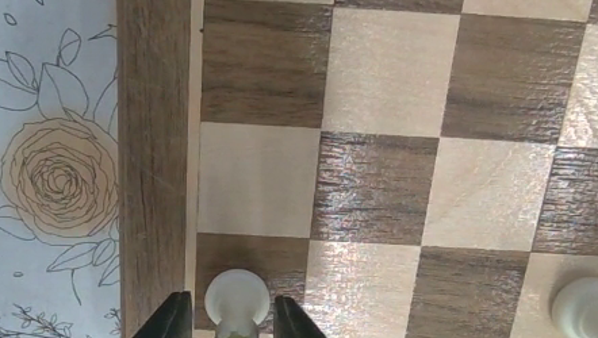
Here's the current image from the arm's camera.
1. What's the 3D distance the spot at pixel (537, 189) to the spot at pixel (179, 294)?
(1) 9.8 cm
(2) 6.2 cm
1
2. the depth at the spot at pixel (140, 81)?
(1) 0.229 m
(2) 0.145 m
2
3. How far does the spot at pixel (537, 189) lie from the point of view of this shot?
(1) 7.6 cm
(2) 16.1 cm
2
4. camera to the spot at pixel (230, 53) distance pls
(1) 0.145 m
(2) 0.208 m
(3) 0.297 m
1
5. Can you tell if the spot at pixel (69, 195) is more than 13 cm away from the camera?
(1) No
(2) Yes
2
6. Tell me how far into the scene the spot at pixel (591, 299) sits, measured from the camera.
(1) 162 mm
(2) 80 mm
1
